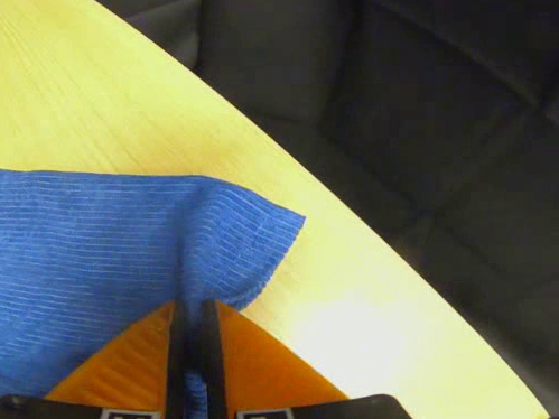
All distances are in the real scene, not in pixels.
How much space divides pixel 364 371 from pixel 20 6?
463 millimetres

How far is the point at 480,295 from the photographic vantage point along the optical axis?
596 millimetres

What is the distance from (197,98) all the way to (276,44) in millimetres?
420

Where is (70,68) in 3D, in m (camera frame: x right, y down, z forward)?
(-0.152, -0.119, 0.215)

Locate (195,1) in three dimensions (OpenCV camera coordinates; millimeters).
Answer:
(-135, -438, 553)

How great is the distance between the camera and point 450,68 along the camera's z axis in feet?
1.38

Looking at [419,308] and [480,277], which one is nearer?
[419,308]

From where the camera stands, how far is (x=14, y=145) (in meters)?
0.18

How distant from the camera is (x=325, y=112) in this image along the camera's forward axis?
2.099 ft

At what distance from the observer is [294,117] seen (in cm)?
68.2

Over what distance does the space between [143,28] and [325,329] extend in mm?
612

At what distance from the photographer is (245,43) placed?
0.57 meters

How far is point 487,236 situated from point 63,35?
0.68 meters

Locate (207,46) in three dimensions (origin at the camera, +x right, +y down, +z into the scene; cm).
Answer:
(-12.4, -35.4, 61.4)

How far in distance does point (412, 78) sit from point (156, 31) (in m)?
0.46

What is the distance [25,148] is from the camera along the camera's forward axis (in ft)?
0.59

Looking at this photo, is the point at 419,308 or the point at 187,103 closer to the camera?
the point at 419,308

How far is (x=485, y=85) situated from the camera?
40.1 centimetres

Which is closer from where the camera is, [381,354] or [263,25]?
[381,354]

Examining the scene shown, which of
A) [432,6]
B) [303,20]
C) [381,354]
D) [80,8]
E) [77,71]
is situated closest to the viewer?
[381,354]

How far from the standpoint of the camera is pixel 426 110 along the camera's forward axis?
491 millimetres

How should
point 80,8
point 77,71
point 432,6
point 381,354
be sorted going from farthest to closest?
point 432,6
point 80,8
point 77,71
point 381,354

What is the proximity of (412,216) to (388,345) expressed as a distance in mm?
512
